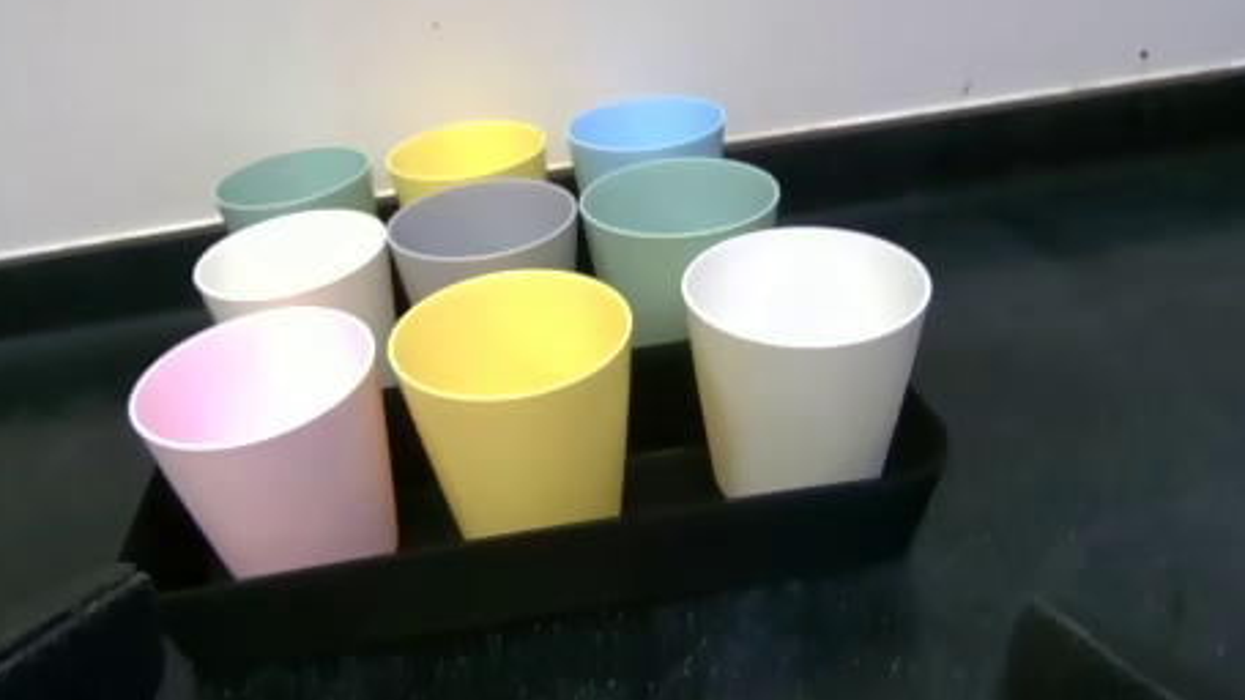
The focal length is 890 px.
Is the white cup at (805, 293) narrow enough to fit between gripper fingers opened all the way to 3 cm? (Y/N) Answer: N
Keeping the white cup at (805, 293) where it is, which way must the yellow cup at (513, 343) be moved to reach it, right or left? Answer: Right
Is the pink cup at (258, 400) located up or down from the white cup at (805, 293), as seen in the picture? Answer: Down
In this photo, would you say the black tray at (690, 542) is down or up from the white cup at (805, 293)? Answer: Down
